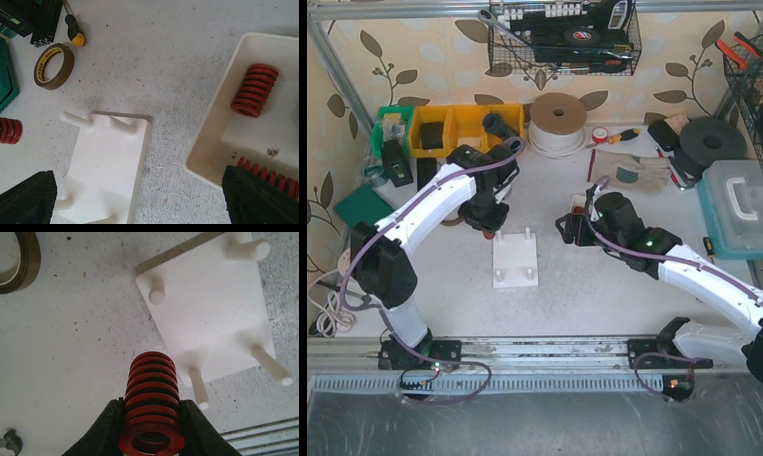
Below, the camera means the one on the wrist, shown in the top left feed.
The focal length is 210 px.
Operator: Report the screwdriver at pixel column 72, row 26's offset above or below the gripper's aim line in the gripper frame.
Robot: up 3.1 centimetres
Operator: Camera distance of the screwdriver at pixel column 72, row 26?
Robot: ~42.0 centimetres
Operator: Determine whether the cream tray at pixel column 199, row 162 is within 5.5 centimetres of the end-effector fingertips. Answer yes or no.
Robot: no
